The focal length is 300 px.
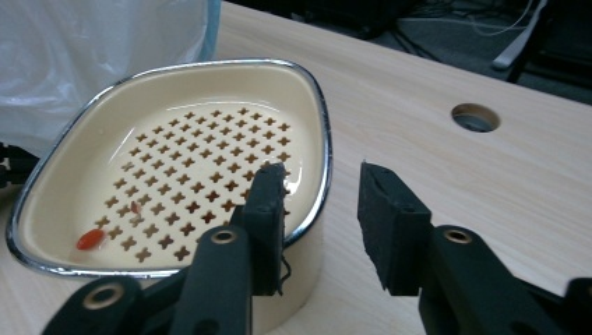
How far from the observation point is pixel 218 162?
17.7cm

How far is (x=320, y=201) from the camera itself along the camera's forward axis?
125 millimetres

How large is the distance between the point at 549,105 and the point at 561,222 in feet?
0.526

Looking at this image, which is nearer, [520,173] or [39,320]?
[39,320]

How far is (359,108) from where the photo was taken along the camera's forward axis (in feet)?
1.173

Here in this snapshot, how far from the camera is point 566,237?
235mm

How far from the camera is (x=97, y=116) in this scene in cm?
17.9

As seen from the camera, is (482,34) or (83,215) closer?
(83,215)

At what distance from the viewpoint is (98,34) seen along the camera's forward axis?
0.647 ft

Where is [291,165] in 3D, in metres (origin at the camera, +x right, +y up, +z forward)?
(-0.002, 0.001, 0.168)

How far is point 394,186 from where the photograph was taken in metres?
0.084

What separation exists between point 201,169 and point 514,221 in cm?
24.9

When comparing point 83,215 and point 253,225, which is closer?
point 253,225

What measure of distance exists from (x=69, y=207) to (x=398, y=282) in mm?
163

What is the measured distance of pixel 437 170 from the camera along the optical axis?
288mm

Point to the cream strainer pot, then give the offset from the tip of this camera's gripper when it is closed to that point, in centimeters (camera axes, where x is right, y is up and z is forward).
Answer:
(173,189), offset (-7.5, -0.5, 5.2)

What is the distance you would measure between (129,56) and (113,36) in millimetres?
15

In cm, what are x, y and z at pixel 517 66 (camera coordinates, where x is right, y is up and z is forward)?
(69.1, 31.5, 93.8)
